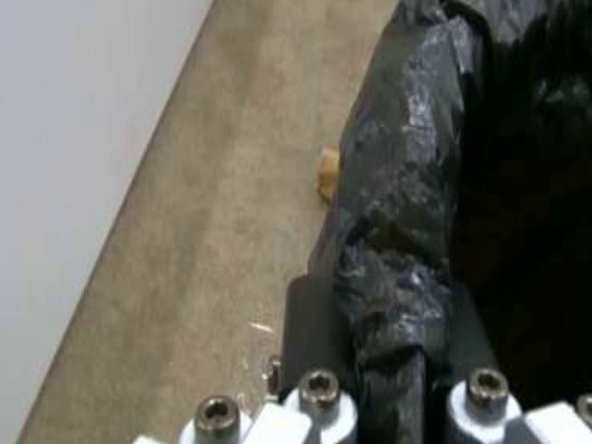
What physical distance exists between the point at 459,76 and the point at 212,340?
563 mm

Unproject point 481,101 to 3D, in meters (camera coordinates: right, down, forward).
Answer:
(0.049, -0.024, 0.135)

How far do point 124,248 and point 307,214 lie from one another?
26.7cm

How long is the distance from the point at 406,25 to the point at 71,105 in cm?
58.4

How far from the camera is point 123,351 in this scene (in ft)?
2.10

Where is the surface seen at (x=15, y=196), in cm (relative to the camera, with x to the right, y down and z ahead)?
(-28.5, -1.8, 53.7)

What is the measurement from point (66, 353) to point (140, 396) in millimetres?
110

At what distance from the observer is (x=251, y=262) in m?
0.72

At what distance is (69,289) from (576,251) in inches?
23.67

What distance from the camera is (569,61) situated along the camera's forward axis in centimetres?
14.7

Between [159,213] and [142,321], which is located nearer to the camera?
[142,321]

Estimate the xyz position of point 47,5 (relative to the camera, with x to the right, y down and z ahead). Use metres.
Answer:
(-0.266, -0.174, 0.576)

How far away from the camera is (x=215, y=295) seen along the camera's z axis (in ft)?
2.26

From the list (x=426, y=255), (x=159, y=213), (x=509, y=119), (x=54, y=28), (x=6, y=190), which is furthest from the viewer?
(x=159, y=213)

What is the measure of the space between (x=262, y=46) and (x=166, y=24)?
0.747 feet

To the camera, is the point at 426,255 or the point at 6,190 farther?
the point at 6,190

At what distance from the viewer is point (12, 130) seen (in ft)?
1.73

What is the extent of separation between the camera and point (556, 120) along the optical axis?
154 millimetres

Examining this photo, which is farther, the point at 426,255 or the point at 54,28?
the point at 54,28

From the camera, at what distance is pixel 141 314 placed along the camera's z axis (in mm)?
672

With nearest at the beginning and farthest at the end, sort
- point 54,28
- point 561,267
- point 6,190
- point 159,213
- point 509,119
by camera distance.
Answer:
point 509,119
point 561,267
point 6,190
point 54,28
point 159,213

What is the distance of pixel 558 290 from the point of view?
190 millimetres

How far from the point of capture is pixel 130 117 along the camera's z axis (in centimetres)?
78.5
